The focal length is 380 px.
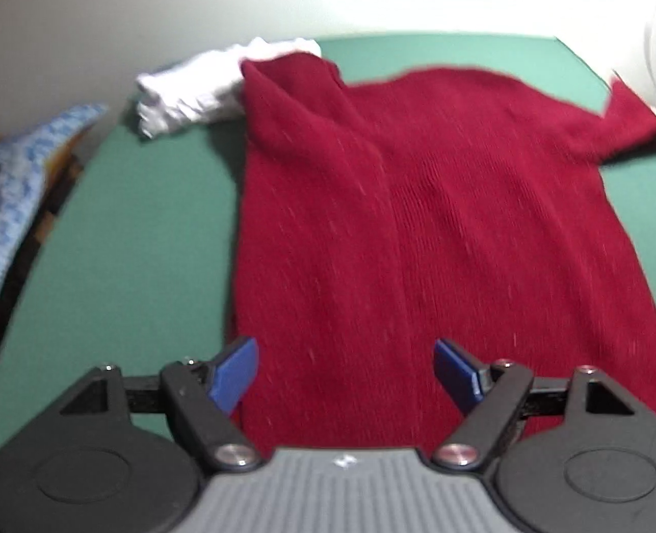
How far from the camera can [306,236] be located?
281 mm

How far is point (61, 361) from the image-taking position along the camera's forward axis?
0.820 feet

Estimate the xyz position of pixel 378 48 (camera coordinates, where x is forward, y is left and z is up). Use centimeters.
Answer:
(52.4, -7.6, 34.1)

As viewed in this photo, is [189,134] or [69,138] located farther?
[69,138]

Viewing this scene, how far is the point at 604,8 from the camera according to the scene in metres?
0.470

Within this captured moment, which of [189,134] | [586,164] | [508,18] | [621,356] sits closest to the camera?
[621,356]

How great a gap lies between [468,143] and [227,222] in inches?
9.29

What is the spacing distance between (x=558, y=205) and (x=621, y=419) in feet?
0.873

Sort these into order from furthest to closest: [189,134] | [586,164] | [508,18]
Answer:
[508,18], [189,134], [586,164]

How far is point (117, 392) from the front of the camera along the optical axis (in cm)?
8.0

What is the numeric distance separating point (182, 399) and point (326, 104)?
374 millimetres

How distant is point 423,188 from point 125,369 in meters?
0.271

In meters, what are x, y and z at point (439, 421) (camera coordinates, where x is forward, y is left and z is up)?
(0.192, -0.060, -0.086)

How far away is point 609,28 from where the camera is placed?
0.503m

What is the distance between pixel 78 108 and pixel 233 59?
378mm

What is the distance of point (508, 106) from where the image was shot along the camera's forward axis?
37.3cm

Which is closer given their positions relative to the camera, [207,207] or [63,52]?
[207,207]

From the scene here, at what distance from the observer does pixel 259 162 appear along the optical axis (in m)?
0.328

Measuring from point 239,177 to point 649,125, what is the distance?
1.495ft

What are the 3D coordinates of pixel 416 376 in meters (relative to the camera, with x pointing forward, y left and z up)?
(0.209, -0.050, -0.064)

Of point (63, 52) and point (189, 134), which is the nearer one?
point (189, 134)

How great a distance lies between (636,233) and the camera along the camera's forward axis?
257 mm

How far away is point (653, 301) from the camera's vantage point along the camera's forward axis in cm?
20.6
